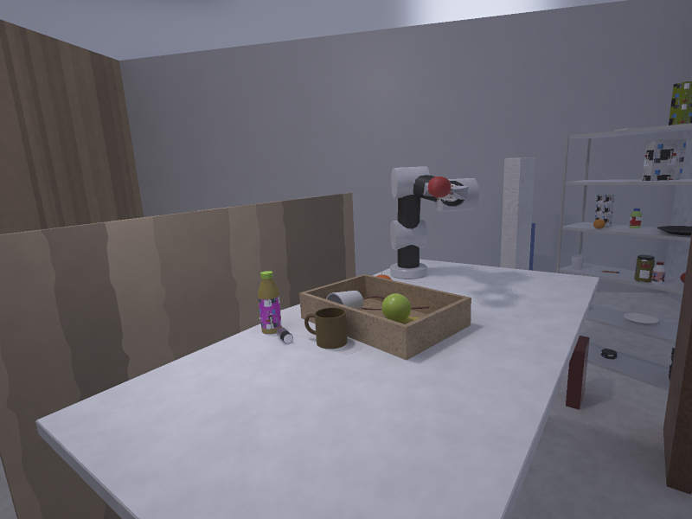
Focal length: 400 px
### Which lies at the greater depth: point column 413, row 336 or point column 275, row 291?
Point column 275, row 291, I'd say.

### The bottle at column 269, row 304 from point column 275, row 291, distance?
Roughly 36 mm.

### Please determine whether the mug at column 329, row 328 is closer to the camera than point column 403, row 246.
yes

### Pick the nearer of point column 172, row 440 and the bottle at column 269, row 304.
Point column 172, row 440 is nearer the lens.

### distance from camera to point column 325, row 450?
Roughly 587 mm from the viewpoint.

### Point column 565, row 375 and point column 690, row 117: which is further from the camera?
Point column 565, row 375 is further.

